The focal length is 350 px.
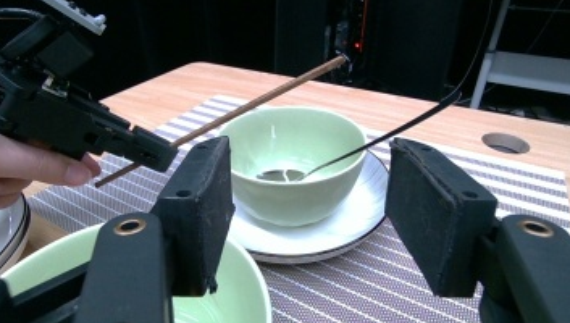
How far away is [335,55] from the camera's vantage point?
71.35 inches

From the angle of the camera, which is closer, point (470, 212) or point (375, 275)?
point (470, 212)

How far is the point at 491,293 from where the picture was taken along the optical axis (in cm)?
7.1

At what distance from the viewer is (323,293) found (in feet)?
0.796

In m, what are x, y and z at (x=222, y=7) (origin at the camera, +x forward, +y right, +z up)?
(1.432, -0.261, 0.640)

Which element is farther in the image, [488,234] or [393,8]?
[393,8]

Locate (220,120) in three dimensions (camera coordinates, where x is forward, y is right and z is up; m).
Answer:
(0.285, -0.053, 0.034)

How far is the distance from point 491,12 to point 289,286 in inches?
73.91

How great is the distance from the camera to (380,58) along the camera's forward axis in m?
1.936

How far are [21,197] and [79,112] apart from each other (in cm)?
11.3

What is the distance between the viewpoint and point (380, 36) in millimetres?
1896

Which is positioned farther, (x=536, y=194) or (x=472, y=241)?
(x=536, y=194)

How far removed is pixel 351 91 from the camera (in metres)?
0.549

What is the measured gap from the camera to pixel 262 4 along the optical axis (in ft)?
4.475

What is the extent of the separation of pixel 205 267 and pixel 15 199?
244mm

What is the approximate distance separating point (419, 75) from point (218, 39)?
3.130 ft

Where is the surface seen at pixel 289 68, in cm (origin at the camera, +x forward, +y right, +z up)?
(160.0, 2.2, 42.6)

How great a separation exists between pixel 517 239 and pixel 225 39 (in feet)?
5.153

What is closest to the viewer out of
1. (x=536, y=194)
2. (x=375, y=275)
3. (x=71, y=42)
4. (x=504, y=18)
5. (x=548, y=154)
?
(x=71, y=42)

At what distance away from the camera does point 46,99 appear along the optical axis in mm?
204

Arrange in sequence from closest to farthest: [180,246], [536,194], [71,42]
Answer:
[180,246], [71,42], [536,194]

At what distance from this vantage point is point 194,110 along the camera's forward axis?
0.497 metres

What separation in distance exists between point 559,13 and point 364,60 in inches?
34.78
